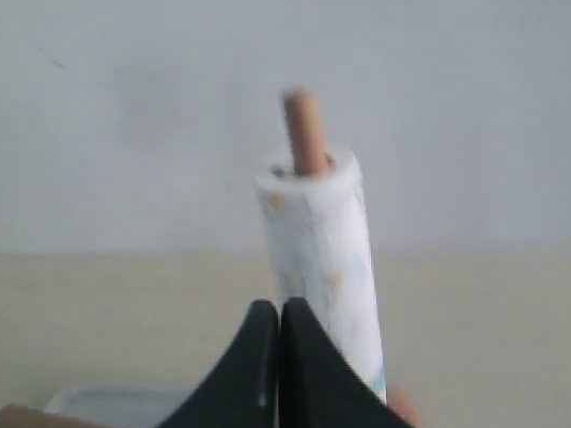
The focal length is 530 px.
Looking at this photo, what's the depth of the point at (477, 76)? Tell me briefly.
Looks like 647 mm.
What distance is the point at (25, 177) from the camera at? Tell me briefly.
902 mm or so.
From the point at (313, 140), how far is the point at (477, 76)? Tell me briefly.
That's roughly 388 mm.
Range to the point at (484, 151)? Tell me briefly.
Estimated at 689 mm.
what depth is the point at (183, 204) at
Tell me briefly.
The camera is 849 mm from the point at (183, 204).
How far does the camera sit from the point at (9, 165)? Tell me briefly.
899 mm, roughly.
